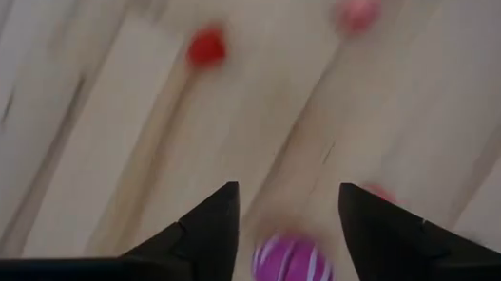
(1) Looking at a transparency of this image from the side where it reads correctly, is the pink berry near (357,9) to the left or right?
Solution: right
(2) Would the pink berry mostly fit inside a crop of the image's right half?
Solution: yes
(3) A horizontal line sweeps up the photo from the bottom edge. Which of the pink berry or the purple-striped ball does it touch first?
Solution: the purple-striped ball
